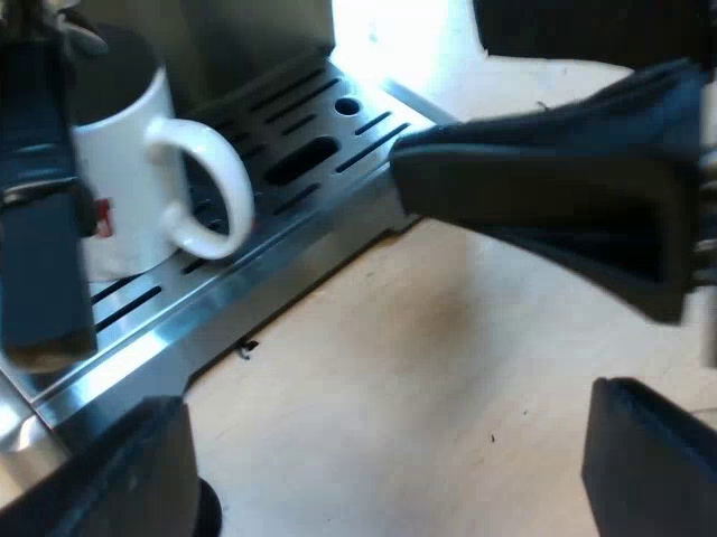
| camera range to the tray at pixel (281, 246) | 14 inches. |
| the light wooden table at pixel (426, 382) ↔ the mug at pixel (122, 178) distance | 8 inches. |
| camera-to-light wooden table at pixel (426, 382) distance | 15 inches. |
